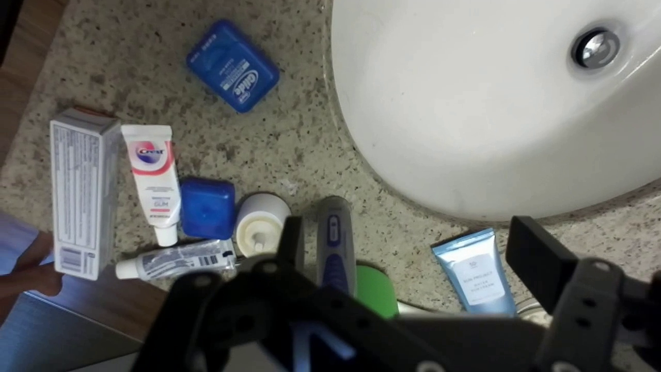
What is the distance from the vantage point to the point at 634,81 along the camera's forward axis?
0.316 meters

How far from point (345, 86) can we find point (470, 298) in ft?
0.768

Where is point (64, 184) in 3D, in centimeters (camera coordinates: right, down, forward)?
(-19.5, -0.1, 27.6)

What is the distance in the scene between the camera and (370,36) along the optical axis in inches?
10.52

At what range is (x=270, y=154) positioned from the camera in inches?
11.72

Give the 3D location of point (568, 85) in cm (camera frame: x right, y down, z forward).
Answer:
(19.1, -8.2, 30.9)

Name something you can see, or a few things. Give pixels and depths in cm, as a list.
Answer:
- blue floss box [234,66]: 24.9 cm
- Crest tube [153,181]: 30.0 cm
- white box [79,201]: 28.3 cm

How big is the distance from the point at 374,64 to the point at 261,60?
8.2 centimetres

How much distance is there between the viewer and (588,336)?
8.0 cm

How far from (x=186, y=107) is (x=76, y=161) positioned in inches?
3.27

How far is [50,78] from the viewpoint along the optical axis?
0.267 m

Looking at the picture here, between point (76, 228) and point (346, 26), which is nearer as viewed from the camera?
point (346, 26)

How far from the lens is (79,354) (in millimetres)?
1929

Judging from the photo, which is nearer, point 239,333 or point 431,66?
point 239,333

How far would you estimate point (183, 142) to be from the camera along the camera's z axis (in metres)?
0.292

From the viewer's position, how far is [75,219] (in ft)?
0.958

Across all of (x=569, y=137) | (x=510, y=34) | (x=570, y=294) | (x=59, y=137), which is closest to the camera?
(x=570, y=294)

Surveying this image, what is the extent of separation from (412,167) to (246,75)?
15.2 centimetres
